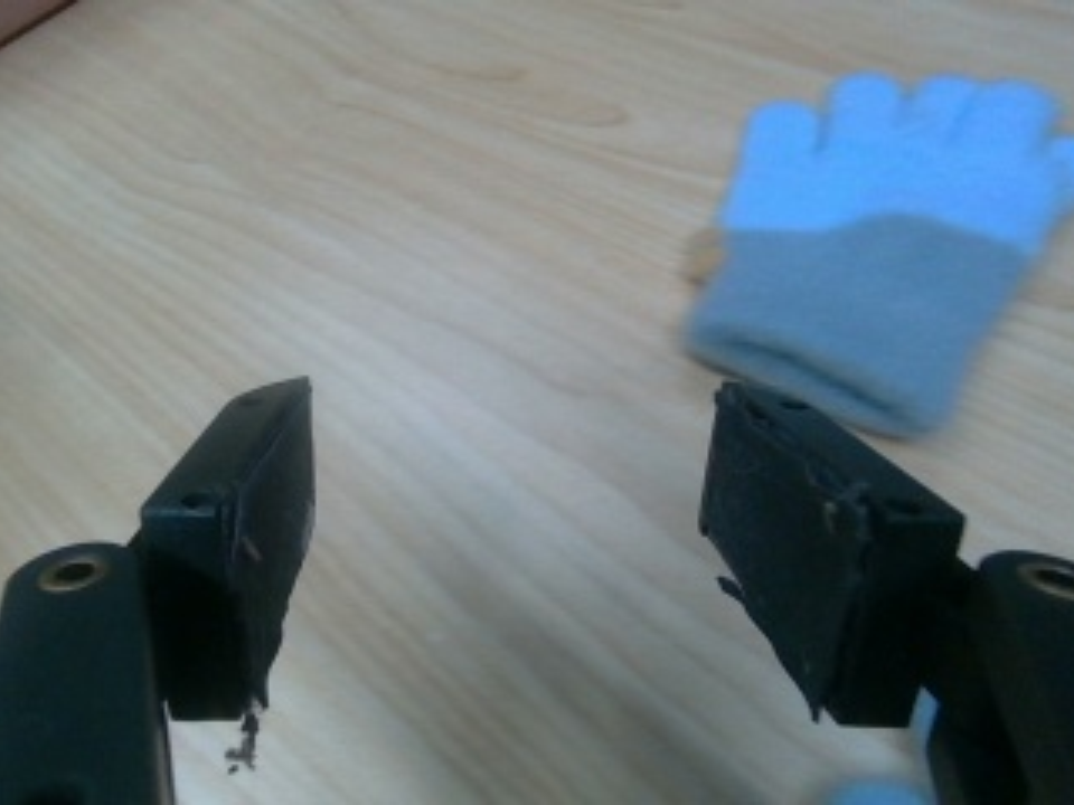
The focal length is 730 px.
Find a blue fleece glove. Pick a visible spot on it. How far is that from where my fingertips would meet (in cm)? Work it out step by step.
Where the fingertips would meet: at (496, 444), depth ≈ 11.2 cm
Blue fleece glove: at (901, 196), depth ≈ 18.7 cm
Forward = object depth - fingertip depth = 18.7 - 11.2 = 7.5 cm
Right of the fingertips ≈ 11.1 cm
Down from the fingertips ≈ -6.0 cm
Straight-line distance = sqrt(forward^2 + right^2 + down^2) = sqrt(7.5^2 + 11.1^2 + (-6.0)^2) = 14.7 cm
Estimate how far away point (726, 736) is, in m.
0.137
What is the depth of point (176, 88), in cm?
27.2
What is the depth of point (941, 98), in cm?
20.7
